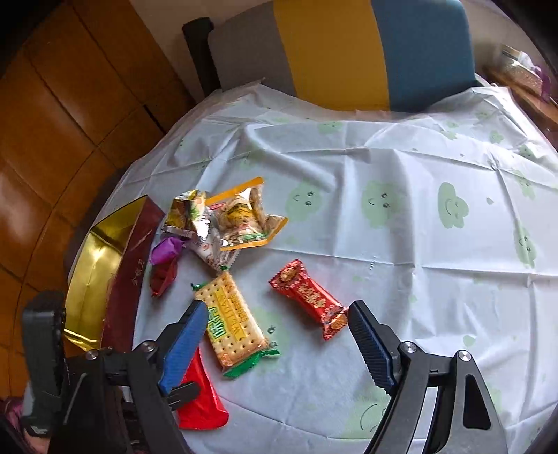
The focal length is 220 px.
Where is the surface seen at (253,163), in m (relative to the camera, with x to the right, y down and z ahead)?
(-0.038, -0.127, 0.323)

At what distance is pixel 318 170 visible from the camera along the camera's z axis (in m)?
0.273

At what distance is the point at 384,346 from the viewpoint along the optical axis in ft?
0.237

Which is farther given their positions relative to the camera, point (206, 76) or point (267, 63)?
point (206, 76)

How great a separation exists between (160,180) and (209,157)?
0.150 metres

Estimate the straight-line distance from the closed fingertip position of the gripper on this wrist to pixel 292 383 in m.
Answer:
0.090

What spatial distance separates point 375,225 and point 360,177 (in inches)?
2.88

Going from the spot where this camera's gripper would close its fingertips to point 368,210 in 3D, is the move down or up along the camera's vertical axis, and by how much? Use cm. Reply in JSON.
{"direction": "up", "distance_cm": 7.3}

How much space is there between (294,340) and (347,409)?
0.267 feet

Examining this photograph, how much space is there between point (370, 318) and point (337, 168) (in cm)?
22.3

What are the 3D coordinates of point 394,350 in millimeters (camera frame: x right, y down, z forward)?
(47, 43, 69)

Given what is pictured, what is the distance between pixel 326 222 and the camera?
0.757ft

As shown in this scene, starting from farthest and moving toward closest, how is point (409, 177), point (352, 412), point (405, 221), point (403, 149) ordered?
point (403, 149) → point (409, 177) → point (405, 221) → point (352, 412)

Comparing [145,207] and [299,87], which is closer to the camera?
[145,207]

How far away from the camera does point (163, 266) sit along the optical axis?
238 mm

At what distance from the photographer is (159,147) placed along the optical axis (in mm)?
618

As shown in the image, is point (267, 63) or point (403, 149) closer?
point (403, 149)

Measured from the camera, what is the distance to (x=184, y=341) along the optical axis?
0.270 feet

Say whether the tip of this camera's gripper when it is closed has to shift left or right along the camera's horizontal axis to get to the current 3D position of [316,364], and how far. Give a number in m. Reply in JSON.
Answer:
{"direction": "right", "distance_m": 0.033}

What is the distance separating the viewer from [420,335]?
142 millimetres

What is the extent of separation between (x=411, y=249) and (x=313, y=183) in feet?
0.478

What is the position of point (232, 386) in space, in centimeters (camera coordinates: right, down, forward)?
(-4.2, 13.6, 16.9)

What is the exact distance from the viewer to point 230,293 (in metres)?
0.197

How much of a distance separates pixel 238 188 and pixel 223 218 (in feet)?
0.162

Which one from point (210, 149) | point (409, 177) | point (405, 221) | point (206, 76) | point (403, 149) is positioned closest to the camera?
point (405, 221)

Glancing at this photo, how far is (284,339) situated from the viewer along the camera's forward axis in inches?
7.15

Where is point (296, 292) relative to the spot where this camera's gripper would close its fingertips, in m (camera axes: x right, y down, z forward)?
(0.016, 0.007, 0.058)
